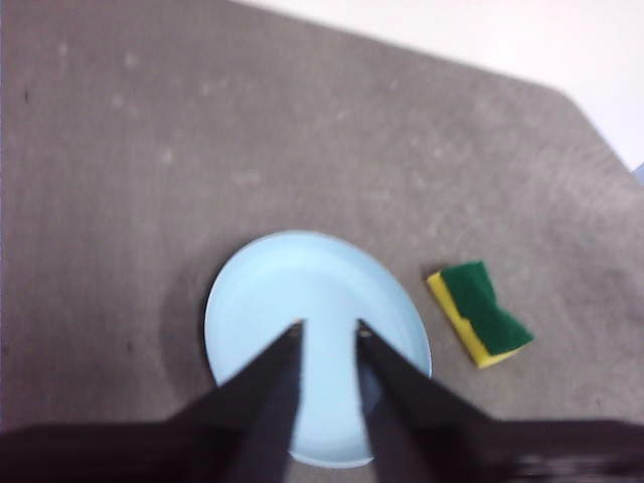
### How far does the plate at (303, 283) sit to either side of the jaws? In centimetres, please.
2.5 centimetres left.

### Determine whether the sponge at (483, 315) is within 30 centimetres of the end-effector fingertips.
nope

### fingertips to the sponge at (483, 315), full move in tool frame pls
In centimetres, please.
It's 16.1 centimetres right, 16.8 centimetres down and 30.8 centimetres forward in the gripper's frame.

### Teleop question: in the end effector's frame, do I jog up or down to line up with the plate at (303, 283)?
To aim directly at the plate at (303, 283), the end effector must shift, in its own frame, down.

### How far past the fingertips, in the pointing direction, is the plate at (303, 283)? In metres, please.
Roughly 0.272 metres ahead of the tips.

